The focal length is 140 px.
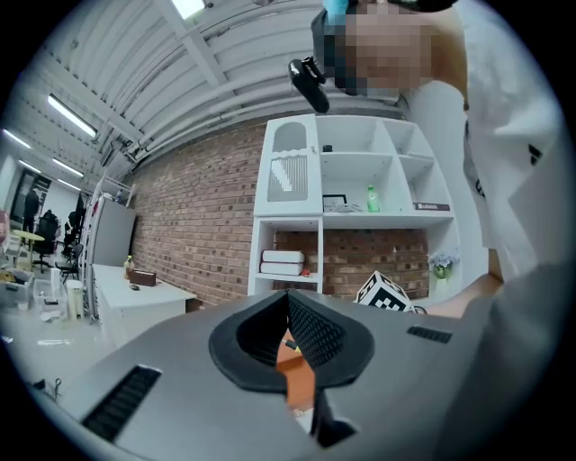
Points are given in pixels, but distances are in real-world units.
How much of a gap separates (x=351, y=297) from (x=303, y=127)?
3.336 ft

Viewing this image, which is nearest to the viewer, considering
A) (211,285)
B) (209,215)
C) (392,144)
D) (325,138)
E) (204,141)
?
(392,144)

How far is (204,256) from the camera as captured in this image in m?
0.968

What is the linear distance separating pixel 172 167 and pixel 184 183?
53.4cm

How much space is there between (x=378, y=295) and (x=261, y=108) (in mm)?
1799

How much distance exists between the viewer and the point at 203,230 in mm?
1028

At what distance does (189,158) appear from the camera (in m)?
1.349

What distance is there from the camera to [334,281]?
0.737 m

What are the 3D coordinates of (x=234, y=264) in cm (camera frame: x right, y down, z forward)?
(-35.7, 27.2, 89.8)

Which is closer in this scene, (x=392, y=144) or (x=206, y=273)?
(x=392, y=144)

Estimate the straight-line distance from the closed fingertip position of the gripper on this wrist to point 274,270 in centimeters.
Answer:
47.7

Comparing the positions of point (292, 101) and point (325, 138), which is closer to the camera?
point (325, 138)

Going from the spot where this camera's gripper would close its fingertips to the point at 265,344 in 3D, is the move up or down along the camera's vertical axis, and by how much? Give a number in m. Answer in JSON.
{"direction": "down", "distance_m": 0.025}

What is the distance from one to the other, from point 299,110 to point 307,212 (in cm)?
134.8

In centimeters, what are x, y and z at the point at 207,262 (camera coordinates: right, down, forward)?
(-60.3, 28.7, 94.8)

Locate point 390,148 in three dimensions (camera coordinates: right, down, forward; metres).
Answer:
(0.555, -0.411, 0.556)

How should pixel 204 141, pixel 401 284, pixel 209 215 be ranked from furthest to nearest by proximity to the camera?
pixel 204 141 → pixel 209 215 → pixel 401 284

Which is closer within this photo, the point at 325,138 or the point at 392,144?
the point at 392,144

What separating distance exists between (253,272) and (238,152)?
113.4 centimetres

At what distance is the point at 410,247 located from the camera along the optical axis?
67.5cm

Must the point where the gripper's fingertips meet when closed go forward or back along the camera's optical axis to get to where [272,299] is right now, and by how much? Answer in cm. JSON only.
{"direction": "back", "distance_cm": 1.9}

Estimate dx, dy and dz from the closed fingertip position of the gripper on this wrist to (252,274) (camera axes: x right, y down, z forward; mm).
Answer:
(-146, 150, 430)

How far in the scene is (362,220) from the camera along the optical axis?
558 mm

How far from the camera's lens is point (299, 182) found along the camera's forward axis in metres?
0.587

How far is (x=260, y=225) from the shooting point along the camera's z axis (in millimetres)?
595

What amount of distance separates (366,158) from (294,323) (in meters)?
0.773

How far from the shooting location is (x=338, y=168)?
705 mm
